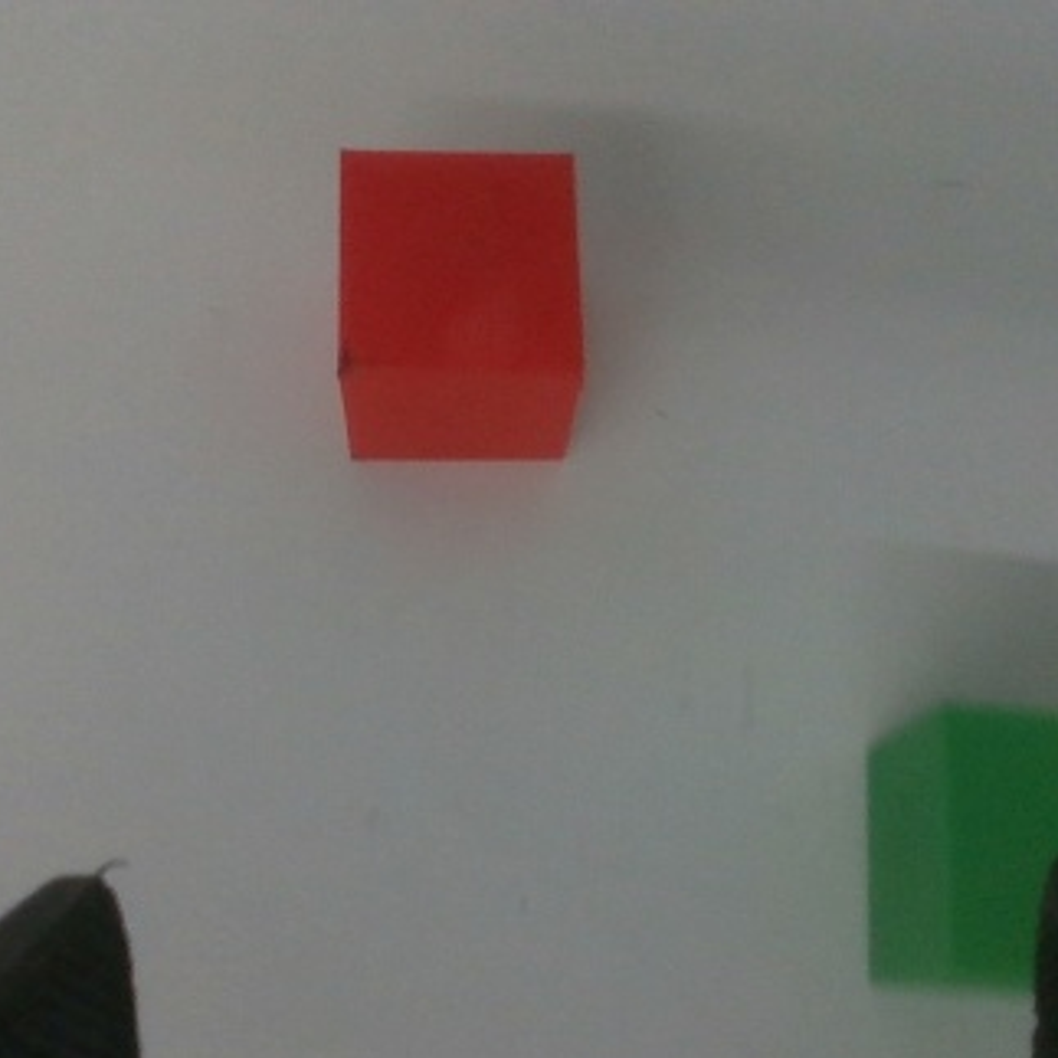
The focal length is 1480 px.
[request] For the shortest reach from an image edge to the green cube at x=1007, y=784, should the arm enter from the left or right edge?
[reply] right
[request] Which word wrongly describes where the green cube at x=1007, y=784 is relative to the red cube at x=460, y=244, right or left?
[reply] left
